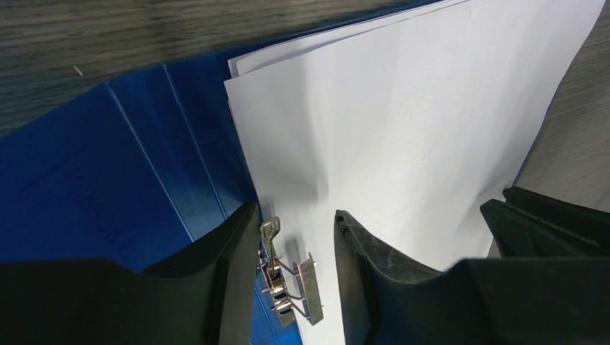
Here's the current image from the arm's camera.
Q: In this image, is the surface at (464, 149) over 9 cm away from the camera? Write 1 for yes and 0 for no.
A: 1
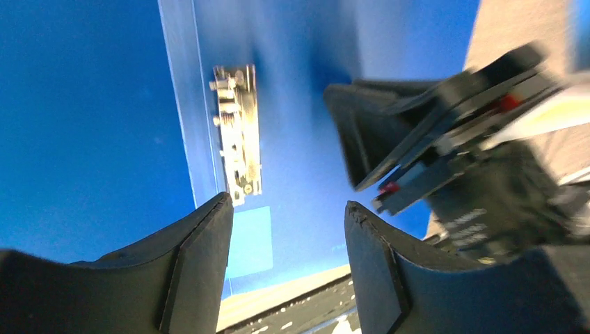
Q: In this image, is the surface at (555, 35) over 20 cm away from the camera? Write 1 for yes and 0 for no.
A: 1
